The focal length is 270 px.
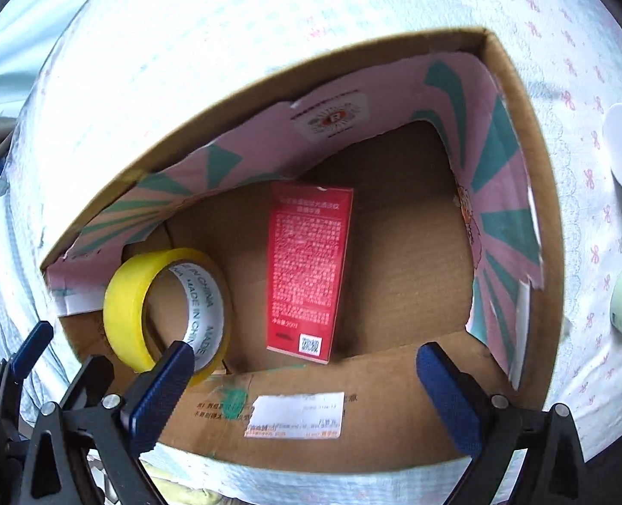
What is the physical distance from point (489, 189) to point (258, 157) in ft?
0.317

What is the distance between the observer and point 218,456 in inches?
4.73

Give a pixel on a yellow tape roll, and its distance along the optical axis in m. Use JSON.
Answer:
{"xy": [131, 302], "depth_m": 0.116}

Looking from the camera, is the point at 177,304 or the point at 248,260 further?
the point at 177,304

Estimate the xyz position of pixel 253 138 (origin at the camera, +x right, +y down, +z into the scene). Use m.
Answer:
(-0.020, -0.041, 0.087)

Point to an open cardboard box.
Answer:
(531, 147)

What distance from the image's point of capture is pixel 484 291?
0.118 metres

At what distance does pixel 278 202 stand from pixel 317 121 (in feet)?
0.157

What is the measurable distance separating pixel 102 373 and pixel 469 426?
0.150 metres

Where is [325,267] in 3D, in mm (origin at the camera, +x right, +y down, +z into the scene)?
(7, 7, 128)

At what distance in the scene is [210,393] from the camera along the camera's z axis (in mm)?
182

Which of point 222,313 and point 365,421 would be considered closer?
point 365,421

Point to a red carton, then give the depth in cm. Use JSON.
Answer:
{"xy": [307, 268], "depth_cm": 13.1}

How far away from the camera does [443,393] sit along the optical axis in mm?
80

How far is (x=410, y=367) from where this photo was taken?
13.9cm

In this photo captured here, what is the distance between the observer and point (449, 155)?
0.407 feet

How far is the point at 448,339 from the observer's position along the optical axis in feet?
0.476

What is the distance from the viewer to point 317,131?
10.1cm

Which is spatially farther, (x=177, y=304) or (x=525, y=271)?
(x=177, y=304)

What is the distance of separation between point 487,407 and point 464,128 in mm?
105
